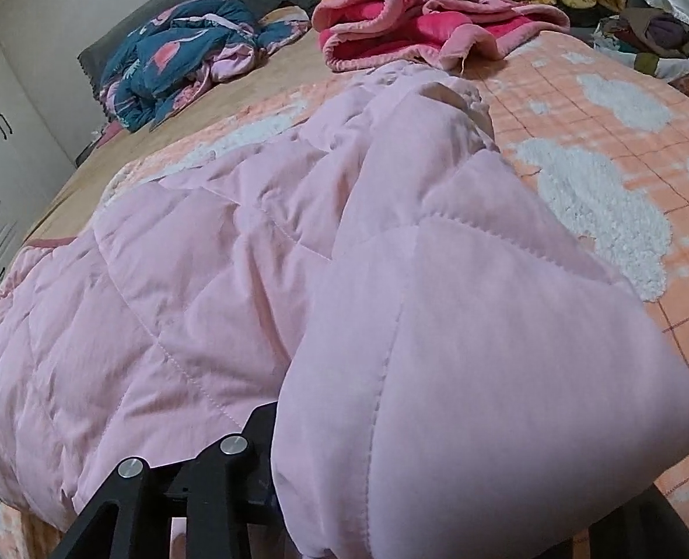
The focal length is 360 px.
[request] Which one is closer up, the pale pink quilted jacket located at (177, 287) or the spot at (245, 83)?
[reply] The pale pink quilted jacket located at (177, 287).
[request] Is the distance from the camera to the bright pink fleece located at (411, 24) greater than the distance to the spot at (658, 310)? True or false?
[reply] True.
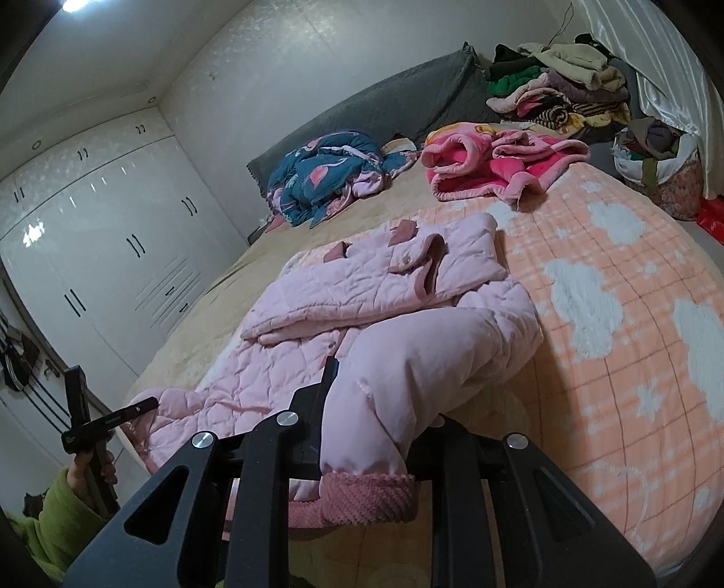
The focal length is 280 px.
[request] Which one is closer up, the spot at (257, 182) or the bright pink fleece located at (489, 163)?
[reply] The bright pink fleece located at (489, 163).
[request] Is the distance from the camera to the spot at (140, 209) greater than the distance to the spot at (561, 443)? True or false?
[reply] True.
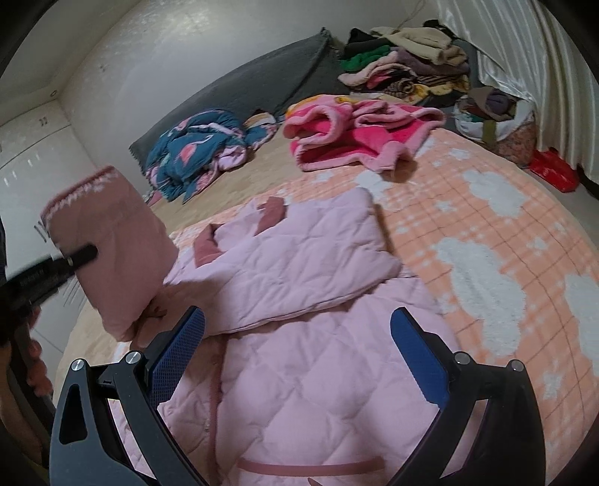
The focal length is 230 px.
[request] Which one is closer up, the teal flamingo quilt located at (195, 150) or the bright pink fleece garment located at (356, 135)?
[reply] The bright pink fleece garment.
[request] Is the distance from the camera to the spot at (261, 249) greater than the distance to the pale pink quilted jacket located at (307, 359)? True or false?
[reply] True.
